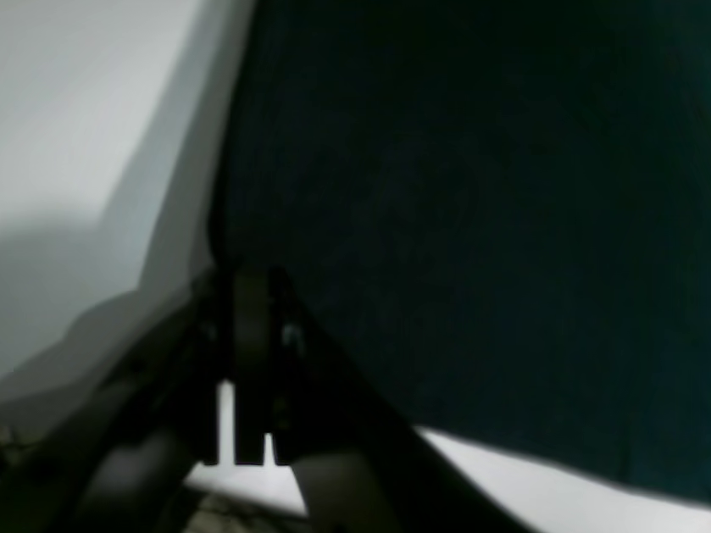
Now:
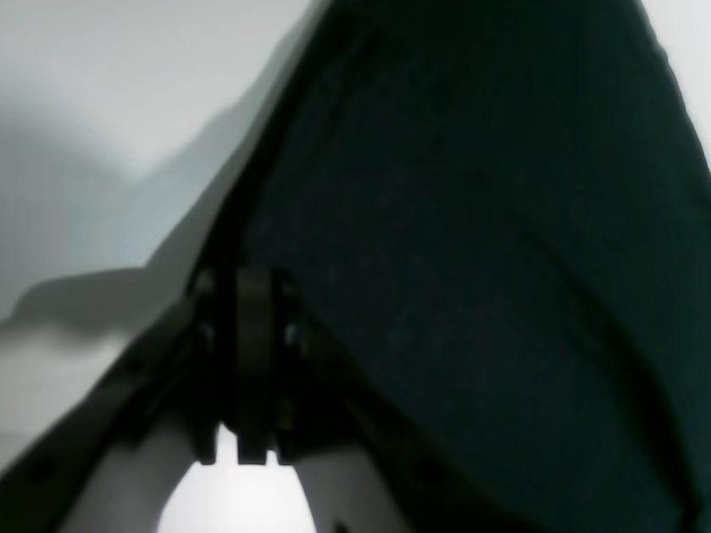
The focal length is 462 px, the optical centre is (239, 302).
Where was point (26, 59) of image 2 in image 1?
out of view
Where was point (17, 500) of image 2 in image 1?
on the gripper
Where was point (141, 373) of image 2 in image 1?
on the gripper
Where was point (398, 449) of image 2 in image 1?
on the gripper
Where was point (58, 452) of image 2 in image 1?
on the gripper
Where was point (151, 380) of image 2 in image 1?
on the gripper
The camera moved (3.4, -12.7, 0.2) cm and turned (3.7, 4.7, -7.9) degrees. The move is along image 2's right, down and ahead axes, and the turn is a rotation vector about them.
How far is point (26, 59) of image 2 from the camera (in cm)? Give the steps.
Match in image 1: out of view, so can't triangulate
Depth ≈ 11.8 cm
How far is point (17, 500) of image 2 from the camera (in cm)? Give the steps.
Match in image 1: it moves with the camera, so can't triangulate
Depth ≈ 5.8 cm
